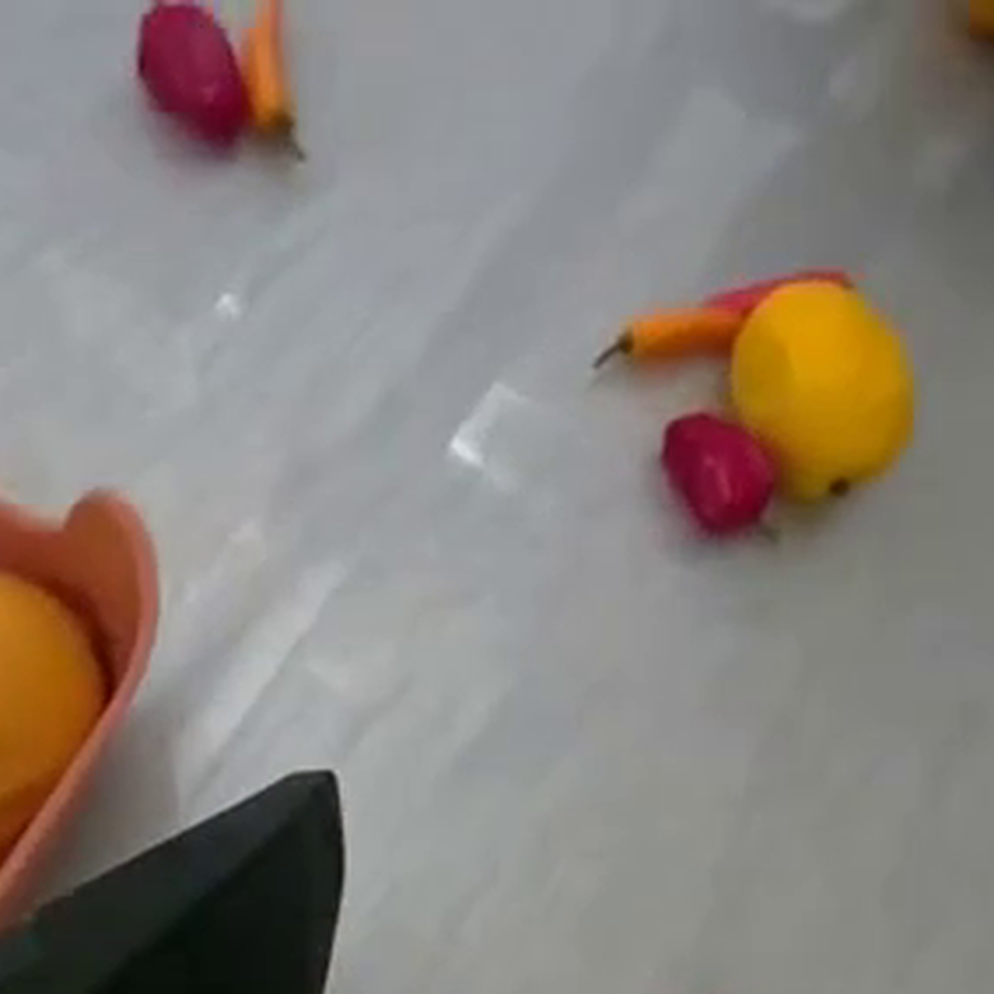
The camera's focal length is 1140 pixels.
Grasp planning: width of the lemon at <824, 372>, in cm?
5.0cm

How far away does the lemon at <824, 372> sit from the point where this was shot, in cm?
32.7cm

